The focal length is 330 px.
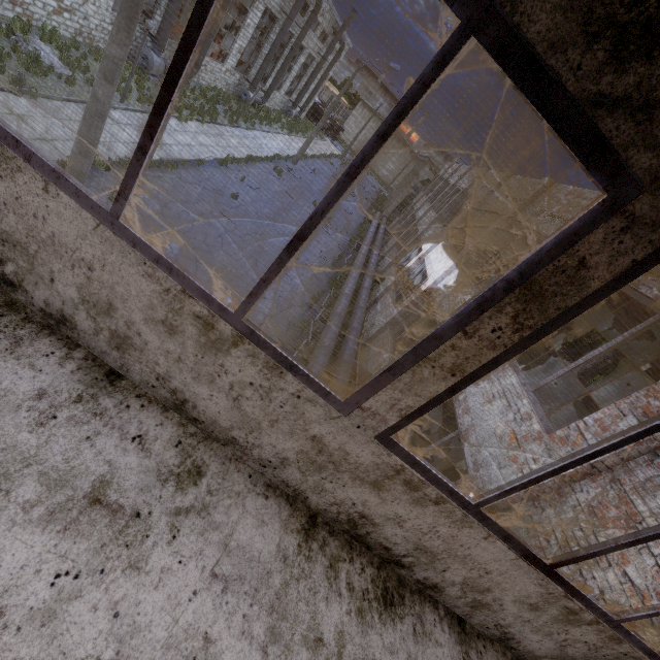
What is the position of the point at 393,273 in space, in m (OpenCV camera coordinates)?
(3.71, -3.29, 19.33)

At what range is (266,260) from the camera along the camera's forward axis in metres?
14.3

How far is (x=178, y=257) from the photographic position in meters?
10.6

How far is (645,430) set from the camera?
153 centimetres

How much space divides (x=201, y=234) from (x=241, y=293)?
9.49 ft

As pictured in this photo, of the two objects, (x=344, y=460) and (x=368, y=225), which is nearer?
(x=344, y=460)

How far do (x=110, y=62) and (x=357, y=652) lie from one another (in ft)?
37.1

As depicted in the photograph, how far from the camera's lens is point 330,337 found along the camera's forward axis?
11008mm

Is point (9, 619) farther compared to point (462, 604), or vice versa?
point (462, 604)

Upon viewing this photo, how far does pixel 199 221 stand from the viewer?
12.7m

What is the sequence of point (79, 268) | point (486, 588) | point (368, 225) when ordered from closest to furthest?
1. point (79, 268)
2. point (486, 588)
3. point (368, 225)

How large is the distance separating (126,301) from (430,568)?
261 cm

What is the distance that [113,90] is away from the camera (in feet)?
26.7

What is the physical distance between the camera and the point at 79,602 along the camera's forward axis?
1.30 m

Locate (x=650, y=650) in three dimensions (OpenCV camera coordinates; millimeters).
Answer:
(2234, 2234, 2303)

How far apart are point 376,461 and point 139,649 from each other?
1306mm

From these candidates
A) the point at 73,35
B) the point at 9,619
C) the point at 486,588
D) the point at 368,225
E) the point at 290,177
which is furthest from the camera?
the point at 368,225

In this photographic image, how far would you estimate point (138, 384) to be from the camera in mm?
2006

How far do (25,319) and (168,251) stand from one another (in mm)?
9543

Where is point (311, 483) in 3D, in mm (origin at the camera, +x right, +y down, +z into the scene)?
(-116, 988, 2129)

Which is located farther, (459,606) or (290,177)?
(290,177)

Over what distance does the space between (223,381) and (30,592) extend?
107 centimetres

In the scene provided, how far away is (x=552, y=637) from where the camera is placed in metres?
2.43
